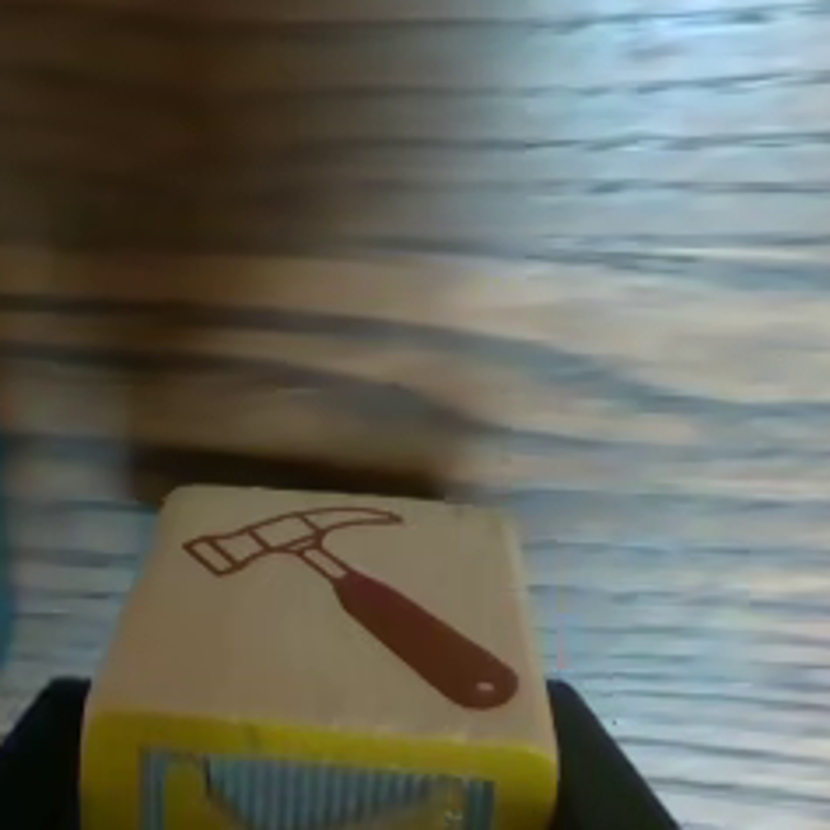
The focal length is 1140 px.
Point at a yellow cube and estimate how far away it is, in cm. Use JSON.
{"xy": [320, 737], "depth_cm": 7.3}
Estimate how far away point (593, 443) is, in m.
0.109
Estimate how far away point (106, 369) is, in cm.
11.0
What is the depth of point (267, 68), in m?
0.100
